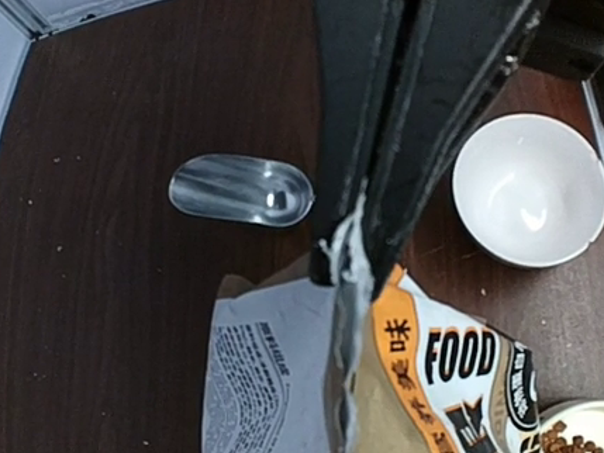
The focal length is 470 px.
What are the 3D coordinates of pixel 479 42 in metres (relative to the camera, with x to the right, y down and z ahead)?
(0.028, -0.029, 0.068)

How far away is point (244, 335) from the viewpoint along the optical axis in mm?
158

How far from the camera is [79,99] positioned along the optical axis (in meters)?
0.533

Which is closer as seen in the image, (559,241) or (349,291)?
(349,291)

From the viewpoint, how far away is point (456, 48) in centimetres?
6.9

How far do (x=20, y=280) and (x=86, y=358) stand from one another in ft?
0.450

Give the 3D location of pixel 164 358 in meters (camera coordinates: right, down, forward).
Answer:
(-0.124, 0.117, 0.401)

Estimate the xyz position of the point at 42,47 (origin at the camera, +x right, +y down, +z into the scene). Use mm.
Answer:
(-385, -263, 597)

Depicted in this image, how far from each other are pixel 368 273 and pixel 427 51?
4.0 cm

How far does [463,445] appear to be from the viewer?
0.135 metres

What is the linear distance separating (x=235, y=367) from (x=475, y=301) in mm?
248

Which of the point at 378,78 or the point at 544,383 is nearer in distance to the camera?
the point at 378,78

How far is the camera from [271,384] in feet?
0.470

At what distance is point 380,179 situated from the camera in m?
0.080

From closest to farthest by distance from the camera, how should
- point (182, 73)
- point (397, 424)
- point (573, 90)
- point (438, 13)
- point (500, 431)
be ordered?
point (438, 13), point (397, 424), point (500, 431), point (573, 90), point (182, 73)

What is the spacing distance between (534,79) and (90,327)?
49.0 centimetres

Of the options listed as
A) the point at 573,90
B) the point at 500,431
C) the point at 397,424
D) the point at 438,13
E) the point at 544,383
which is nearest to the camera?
the point at 438,13

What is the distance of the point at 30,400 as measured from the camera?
42.5cm

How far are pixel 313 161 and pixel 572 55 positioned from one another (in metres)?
0.325

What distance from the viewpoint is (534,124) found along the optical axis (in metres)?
0.323

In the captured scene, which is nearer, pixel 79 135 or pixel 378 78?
pixel 378 78

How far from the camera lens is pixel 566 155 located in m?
0.321

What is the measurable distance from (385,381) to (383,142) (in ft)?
0.235
